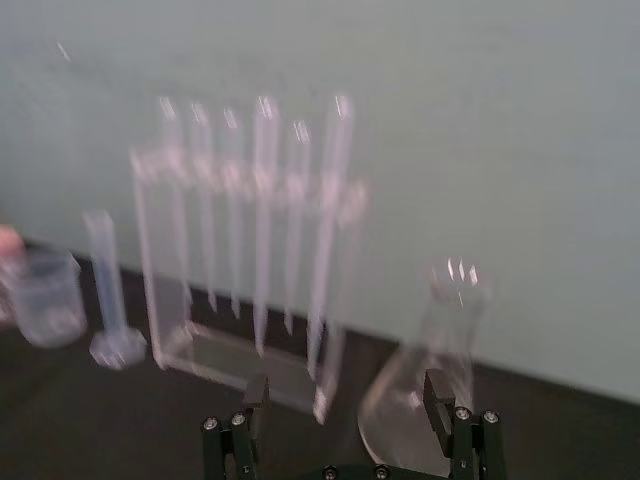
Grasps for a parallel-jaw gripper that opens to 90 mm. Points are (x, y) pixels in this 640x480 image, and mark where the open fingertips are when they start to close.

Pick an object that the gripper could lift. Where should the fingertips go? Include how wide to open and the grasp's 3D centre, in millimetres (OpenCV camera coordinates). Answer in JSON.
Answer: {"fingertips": [[89, 252], [121, 257]], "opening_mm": 27, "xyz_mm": [-175, 7, 314]}

